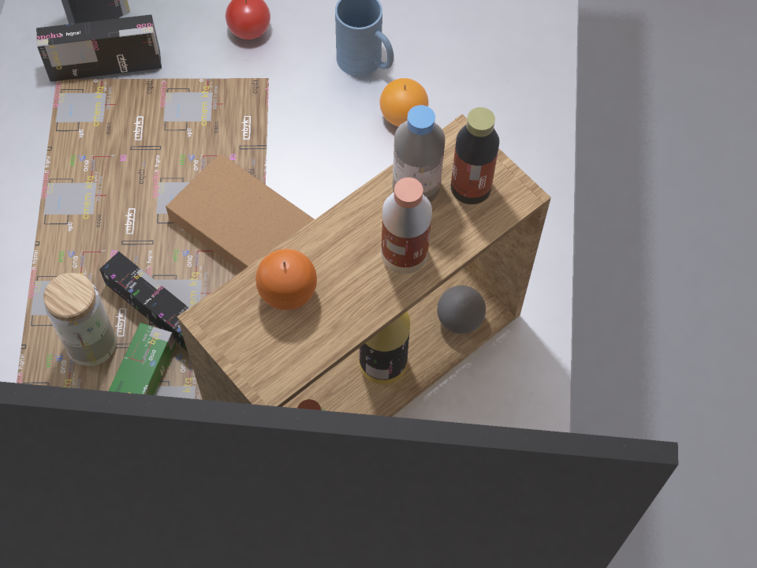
Find the distance between pixel (x=285, y=338) and the camera. (in metres) Just the number.
=> 1.33
What's the range from the camera to the box seen at (x=235, y=213)? (in metres) Just the number.
=> 1.73
Find the distance between the ball seen at (x=461, y=309) and the camera. (in metres) Just the number.
=> 1.62
Which is closer to the camera if you compare pixel (x=404, y=292) and pixel (x=265, y=214)?
=> pixel (x=404, y=292)
Give an estimate of the distance between the ball seen at (x=461, y=309) and the box seen at (x=235, y=213). (in metres) Just the number.
=> 0.36
Depth ordering question: pixel (x=377, y=42) in front of the jar seen at (x=80, y=319) relative to the camera? (Y/N)
=> N.
Camera distance of pixel (x=274, y=282)? (in metres) Just the number.
=> 1.30
